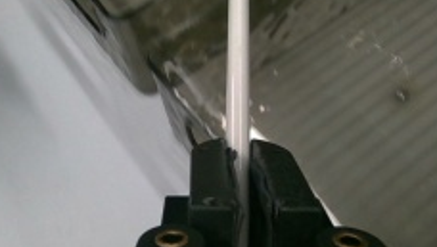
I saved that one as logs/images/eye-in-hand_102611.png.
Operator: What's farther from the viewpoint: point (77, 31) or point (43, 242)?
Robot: point (77, 31)
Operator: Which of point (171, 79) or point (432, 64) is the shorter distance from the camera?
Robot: point (171, 79)
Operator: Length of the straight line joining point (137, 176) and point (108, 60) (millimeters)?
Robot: around 98 millimetres
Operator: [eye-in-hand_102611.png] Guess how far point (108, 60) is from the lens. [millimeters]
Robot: around 304 millimetres
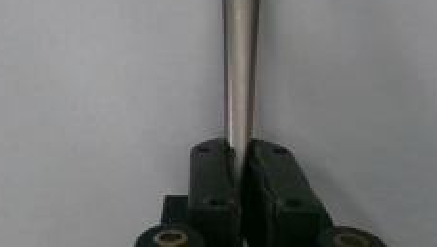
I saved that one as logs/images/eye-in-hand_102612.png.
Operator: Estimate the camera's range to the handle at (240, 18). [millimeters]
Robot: around 95 millimetres
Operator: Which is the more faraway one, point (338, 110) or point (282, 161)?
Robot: point (338, 110)
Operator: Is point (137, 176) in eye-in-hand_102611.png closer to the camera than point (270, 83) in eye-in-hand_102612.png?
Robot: no
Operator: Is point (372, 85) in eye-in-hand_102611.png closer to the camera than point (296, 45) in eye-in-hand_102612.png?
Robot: no
